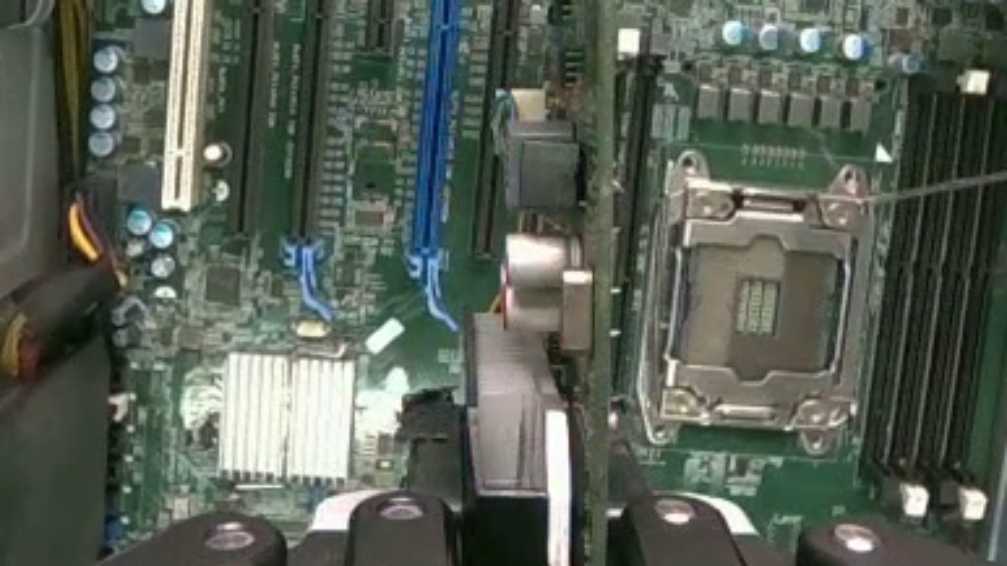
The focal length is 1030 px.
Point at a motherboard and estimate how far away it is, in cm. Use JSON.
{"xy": [322, 45], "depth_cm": 33.9}
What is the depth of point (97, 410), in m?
0.320
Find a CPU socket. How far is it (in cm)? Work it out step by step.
Position in the image: (757, 285)
Edge pixels: (744, 427), (767, 188)
Size in pixels = √((767 - 744)² + (427 - 188)²) = 240 px
Physical size ≈ 8.3 cm
Distance from the camera = focal length × physical size / size in pixels = 1030 × 8.3 / 240 = 35.6 cm
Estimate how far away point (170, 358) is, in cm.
34.9
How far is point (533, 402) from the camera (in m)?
0.132
